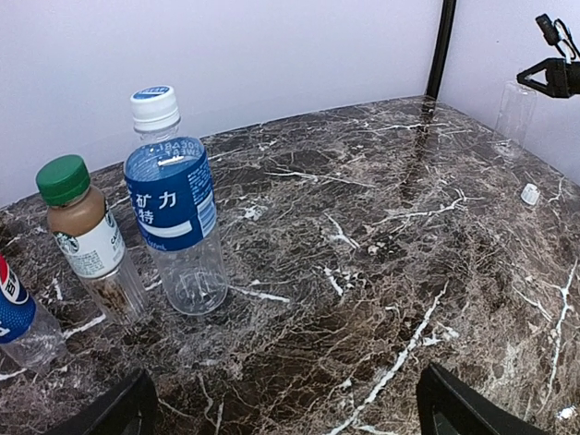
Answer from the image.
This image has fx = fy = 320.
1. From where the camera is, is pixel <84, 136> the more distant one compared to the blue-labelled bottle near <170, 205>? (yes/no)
yes
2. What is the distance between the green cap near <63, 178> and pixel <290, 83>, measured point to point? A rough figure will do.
distance from the green cap near <63, 178> to pixel <290, 83> is roughly 22 inches
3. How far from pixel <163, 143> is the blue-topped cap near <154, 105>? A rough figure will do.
The distance separating the blue-topped cap near <154, 105> and pixel <163, 143> is roughly 1 inch.
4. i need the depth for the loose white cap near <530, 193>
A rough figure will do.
The loose white cap near <530, 193> sits 18 inches from the camera.
